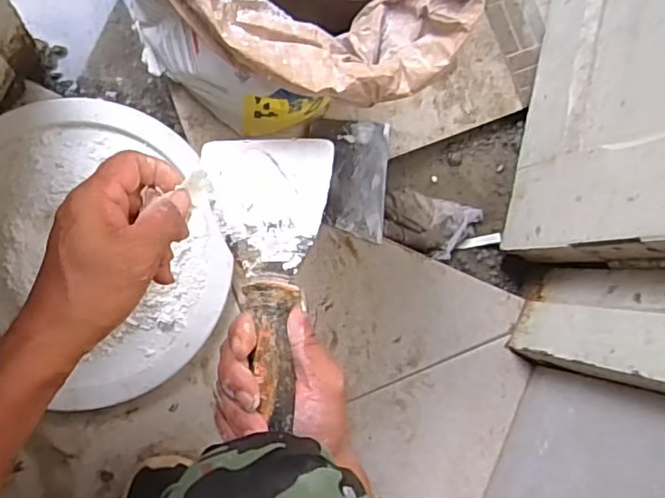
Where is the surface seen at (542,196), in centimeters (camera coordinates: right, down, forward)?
(22.9, -5.9, 68.7)

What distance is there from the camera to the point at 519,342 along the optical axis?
2.308 ft

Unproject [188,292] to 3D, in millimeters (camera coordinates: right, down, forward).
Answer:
(-149, 45, 603)

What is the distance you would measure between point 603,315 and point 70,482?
54.6cm

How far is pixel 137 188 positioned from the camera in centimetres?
36.2

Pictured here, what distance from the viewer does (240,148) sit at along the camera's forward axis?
0.39m

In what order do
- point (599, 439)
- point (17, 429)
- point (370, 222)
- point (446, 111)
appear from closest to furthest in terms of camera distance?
point (17, 429) < point (599, 439) < point (370, 222) < point (446, 111)

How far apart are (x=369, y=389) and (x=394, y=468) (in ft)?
0.30

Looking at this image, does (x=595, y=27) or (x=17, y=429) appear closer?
(x=17, y=429)

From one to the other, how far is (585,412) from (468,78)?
0.40 meters

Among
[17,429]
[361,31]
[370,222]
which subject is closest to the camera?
[17,429]

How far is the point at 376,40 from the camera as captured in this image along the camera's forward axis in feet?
1.24

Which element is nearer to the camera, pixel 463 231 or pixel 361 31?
pixel 361 31

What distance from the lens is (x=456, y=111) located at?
0.75 meters

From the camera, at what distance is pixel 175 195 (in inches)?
14.62

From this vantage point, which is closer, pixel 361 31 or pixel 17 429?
pixel 17 429

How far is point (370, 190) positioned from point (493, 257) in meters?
0.19

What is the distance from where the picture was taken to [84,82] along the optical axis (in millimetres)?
657

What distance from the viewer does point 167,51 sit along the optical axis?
557 mm

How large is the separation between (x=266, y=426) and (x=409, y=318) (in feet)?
1.09

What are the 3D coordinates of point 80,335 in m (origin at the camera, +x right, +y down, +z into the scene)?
(-0.139, 0.048, 0.315)

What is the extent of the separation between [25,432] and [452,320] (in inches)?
19.42

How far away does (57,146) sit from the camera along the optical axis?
0.56 meters
